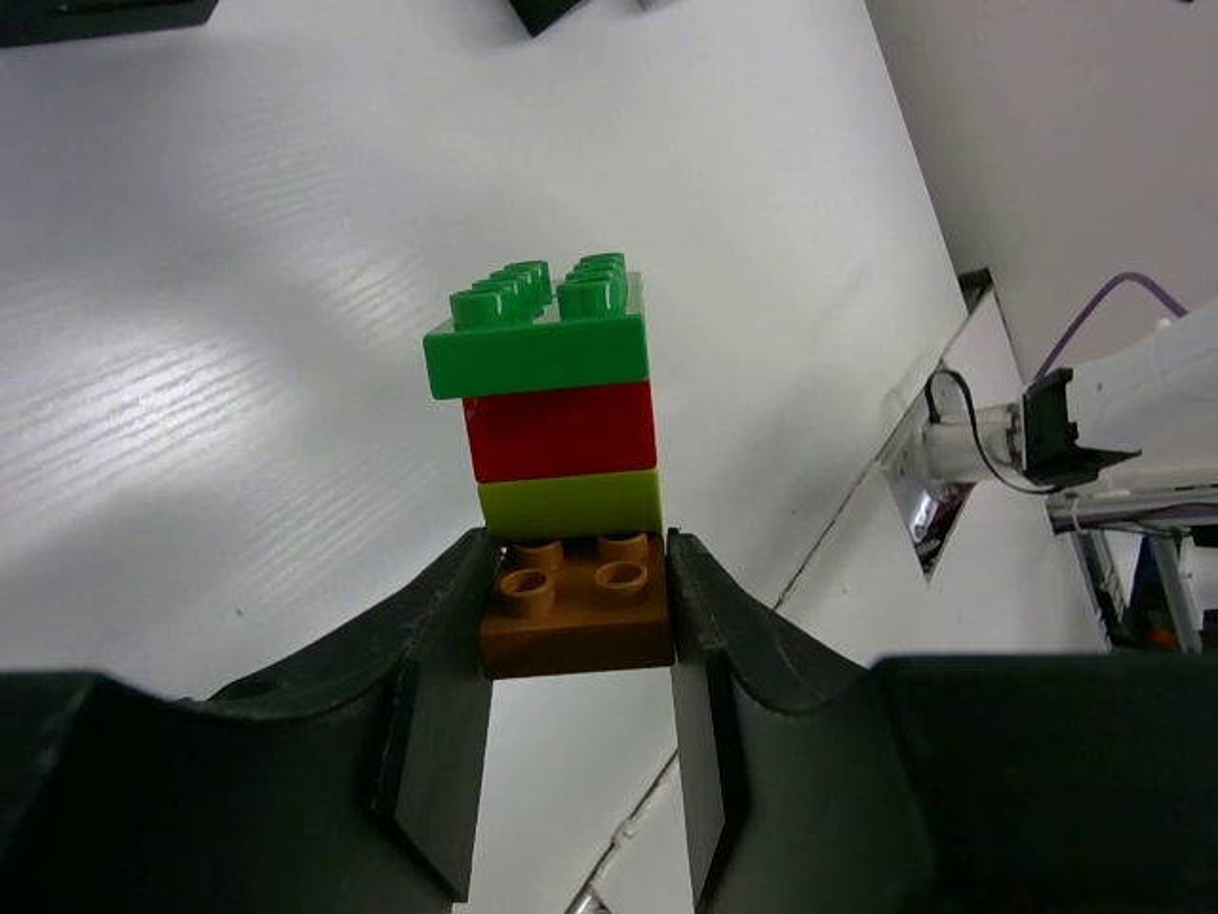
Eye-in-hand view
Compute the depth of the yellow-green brick near (602, 503) in camera coordinates.
=> Roughly 13.0 cm from the viewpoint.
What's the z-distance of the long green plastic brick near (552, 353) from the camera?
=> The depth is 10.7 cm.
The yellow-green brick near (602, 503), length end to end?
=> Roughly 3.1 cm at its longest.
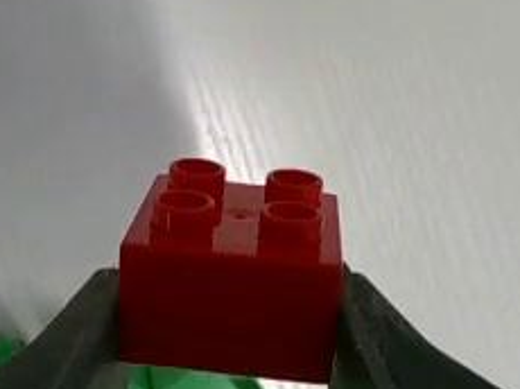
Compute the depth of the red lego near (231, 268) in camera coordinates.
=> Roughly 12.4 cm from the viewpoint.
